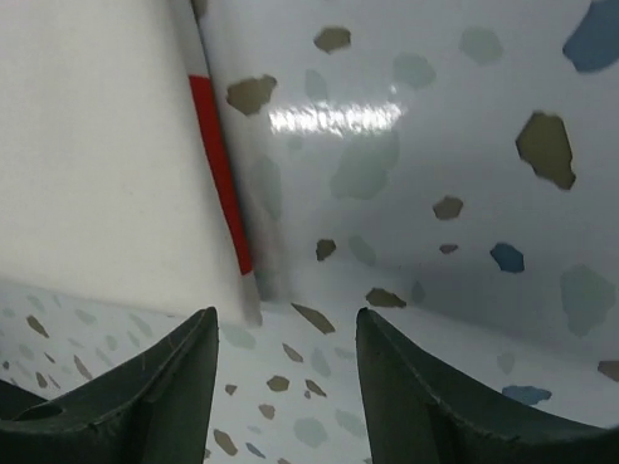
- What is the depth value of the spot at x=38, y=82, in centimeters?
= 16.1
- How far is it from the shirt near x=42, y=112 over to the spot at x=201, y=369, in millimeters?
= 110
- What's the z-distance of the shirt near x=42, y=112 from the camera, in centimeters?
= 16.7
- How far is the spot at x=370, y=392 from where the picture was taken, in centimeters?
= 12.2
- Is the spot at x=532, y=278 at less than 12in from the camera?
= yes
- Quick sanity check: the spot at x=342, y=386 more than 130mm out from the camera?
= yes
